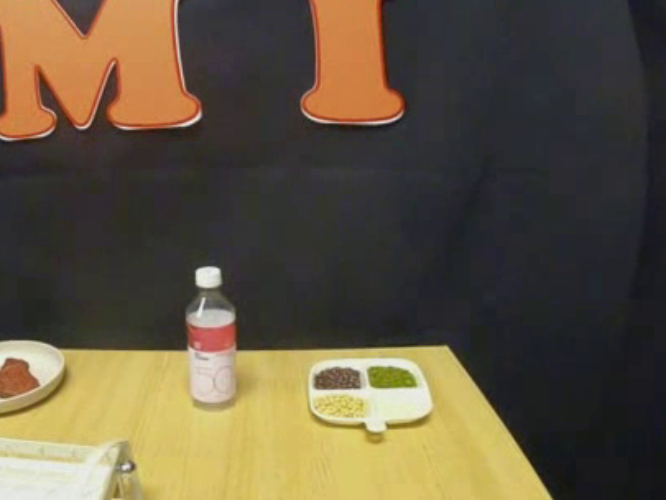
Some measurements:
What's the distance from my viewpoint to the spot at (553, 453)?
The spot at (553, 453) sits about 0.934 m away.
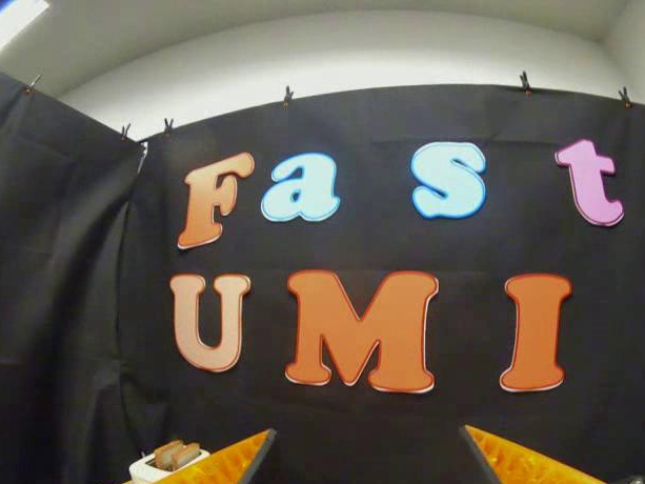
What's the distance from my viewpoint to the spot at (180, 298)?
The spot at (180, 298) sits about 0.942 m away.
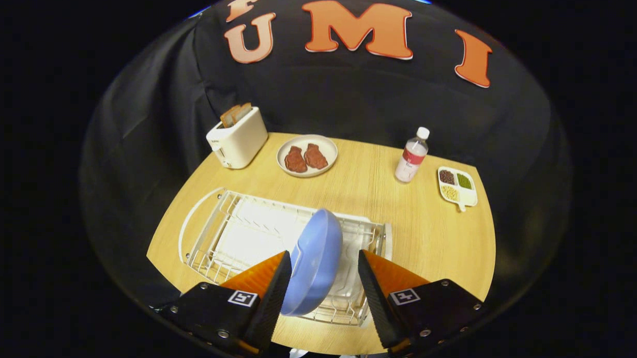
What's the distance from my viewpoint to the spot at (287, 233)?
The spot at (287, 233) sits about 0.365 m away.
